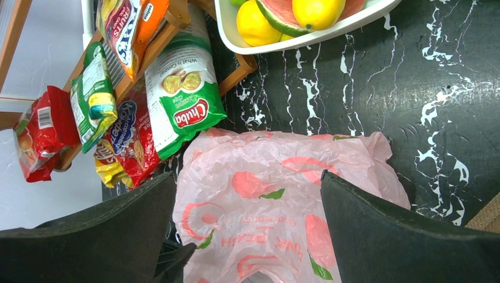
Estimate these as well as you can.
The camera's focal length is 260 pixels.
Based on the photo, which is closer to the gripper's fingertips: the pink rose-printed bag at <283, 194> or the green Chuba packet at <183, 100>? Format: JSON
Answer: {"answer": "pink rose-printed bag"}
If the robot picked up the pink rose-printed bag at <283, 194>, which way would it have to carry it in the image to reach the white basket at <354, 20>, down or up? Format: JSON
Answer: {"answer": "up"}
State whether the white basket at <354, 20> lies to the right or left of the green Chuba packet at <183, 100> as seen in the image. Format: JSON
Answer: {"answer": "right"}
